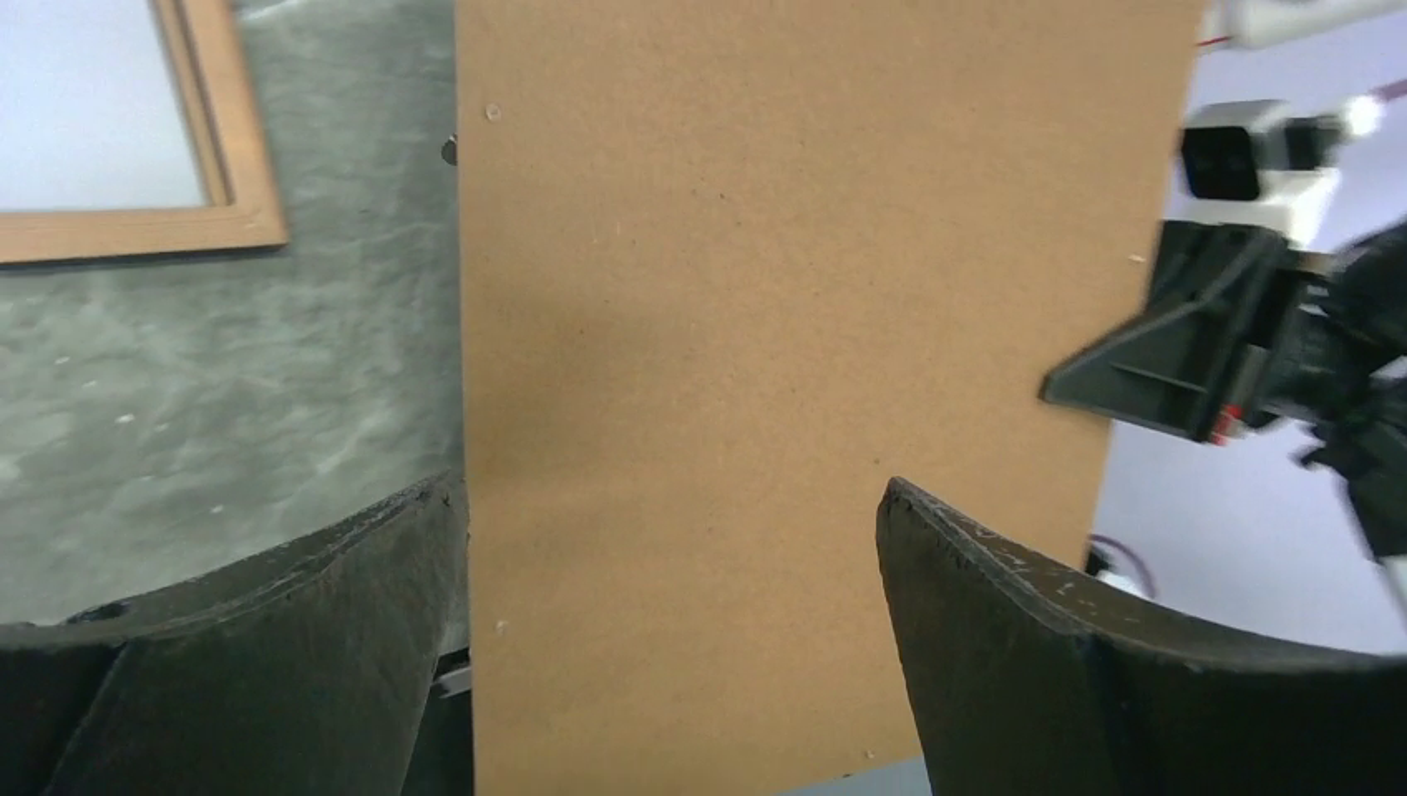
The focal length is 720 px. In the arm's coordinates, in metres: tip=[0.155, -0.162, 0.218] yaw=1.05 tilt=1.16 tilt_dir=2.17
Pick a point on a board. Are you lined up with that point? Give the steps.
Board: at (797, 249)
Spot straight below the gripper: (325, 469)
Offset right in the image ≈ 0.105 m
Offset up in the image ≈ 0.084 m
Image right, in the arm's axes = (cos(yaw), sin(yaw)) = (cos(1.05), sin(1.05)) = (0.498, 0.867)
Image up, in the arm's axes = (-sin(yaw), cos(yaw)) = (-0.867, 0.498)
Move = offset right × image right + offset up × image up = 0.105 × (0.498, 0.867) + 0.084 × (-0.867, 0.498) = (-0.021, 0.133) m
Goal = tip + move = (0.155, -0.162) + (-0.021, 0.133) = (0.134, -0.029) m
Length of the move = √((-0.021)² + 0.133²) = 0.135 m
Lined up (within 0.02 m)? 0.135 ≥ 0.02, so no
